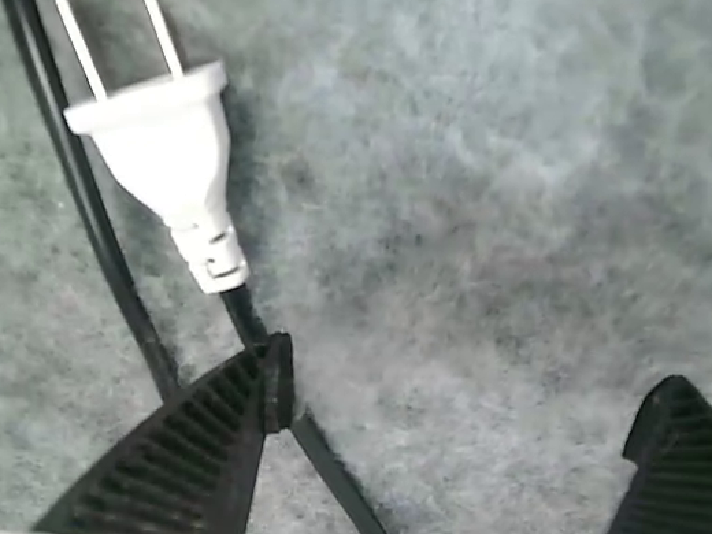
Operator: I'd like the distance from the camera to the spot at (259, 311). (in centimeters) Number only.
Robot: 12.2
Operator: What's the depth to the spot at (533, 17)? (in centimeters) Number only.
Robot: 9.5
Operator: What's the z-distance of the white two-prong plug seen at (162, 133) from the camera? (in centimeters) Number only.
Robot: 9.4
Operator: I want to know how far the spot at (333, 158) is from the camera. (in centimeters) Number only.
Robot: 10.6
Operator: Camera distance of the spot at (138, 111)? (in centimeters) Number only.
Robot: 9.2
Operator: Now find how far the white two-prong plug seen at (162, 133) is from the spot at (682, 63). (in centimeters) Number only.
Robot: 8.2
